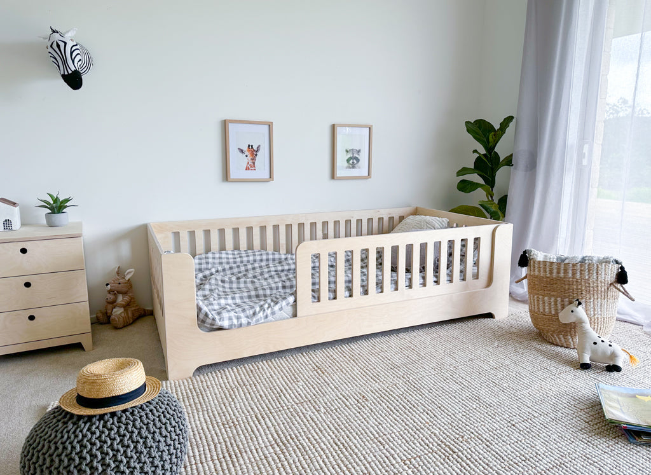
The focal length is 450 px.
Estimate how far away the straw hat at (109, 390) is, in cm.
123.5
